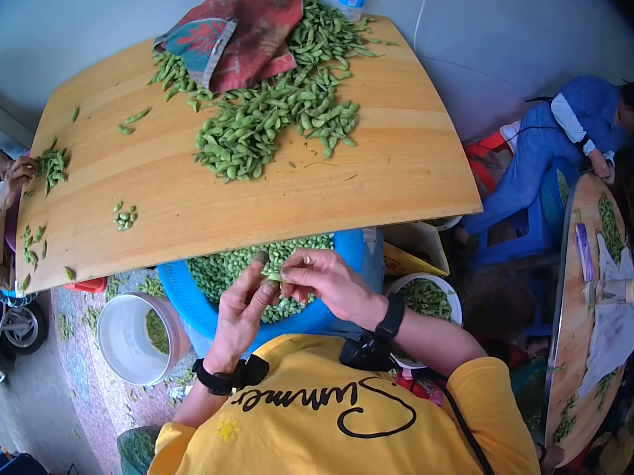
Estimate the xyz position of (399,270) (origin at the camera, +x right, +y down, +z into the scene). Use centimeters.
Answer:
(29.9, 11.5, 91.9)

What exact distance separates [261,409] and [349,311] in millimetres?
158

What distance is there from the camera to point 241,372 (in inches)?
12.60

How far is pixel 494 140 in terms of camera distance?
3.510ft

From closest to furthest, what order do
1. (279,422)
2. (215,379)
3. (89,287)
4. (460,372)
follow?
(279,422), (460,372), (215,379), (89,287)

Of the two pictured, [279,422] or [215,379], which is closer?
[279,422]

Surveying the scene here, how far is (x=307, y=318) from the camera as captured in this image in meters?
0.551

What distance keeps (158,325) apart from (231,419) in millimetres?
1005

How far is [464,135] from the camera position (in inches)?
45.94

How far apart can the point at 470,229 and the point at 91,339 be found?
6.330ft

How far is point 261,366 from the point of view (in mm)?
338

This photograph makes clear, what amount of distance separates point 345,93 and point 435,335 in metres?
0.427

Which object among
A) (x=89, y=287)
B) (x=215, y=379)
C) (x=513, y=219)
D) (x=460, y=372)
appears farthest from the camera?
(x=513, y=219)

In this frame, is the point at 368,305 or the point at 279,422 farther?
the point at 368,305

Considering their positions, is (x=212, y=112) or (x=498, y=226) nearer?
(x=212, y=112)

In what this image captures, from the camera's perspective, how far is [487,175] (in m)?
1.211

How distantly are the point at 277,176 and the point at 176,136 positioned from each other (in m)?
0.199

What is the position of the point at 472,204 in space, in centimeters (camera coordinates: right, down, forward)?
(28.7, -6.8, 42.7)

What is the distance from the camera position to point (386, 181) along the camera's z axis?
414 millimetres

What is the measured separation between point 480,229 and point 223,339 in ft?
4.139

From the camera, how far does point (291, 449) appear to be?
0.150m

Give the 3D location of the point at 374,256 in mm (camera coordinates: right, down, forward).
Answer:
(130, 42, 588)

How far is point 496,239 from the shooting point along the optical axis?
1320 millimetres
